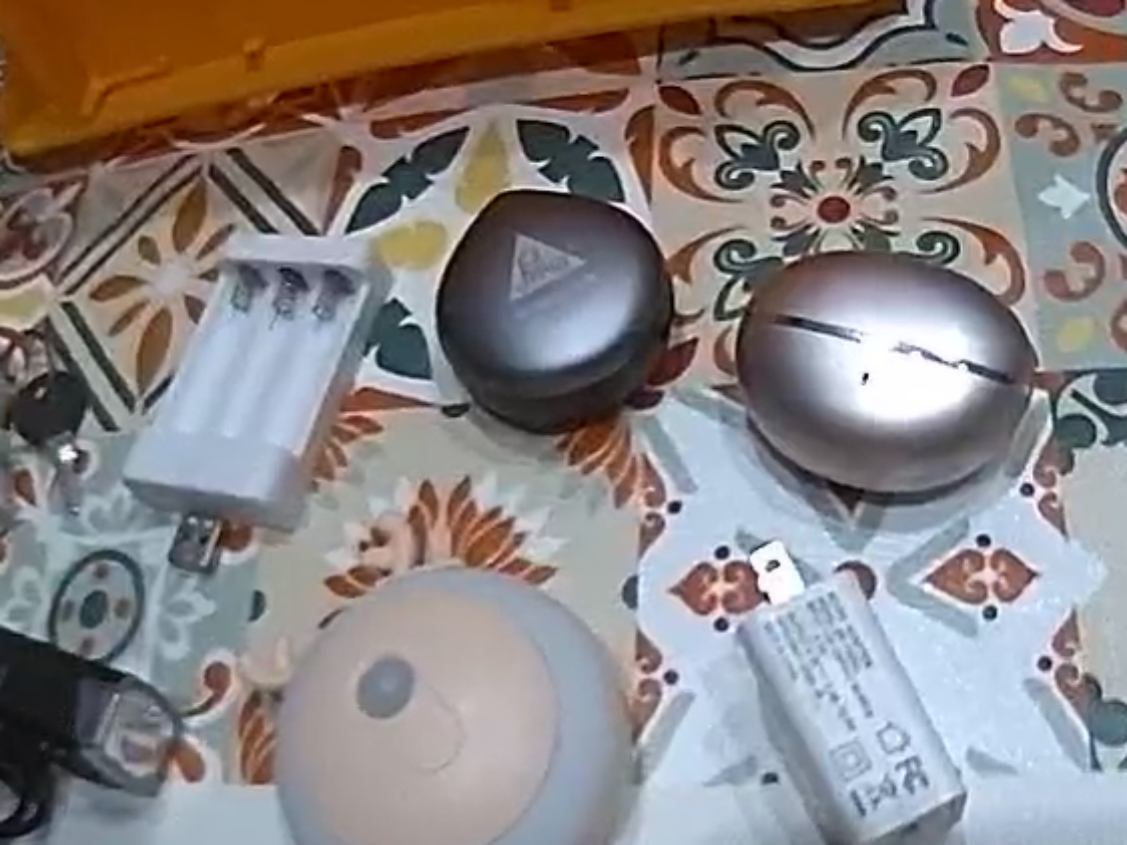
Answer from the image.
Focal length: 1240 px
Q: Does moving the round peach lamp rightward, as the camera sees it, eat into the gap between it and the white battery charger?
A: No.
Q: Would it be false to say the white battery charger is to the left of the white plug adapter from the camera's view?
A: No.
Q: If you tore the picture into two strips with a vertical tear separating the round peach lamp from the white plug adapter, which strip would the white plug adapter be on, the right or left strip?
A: Right.
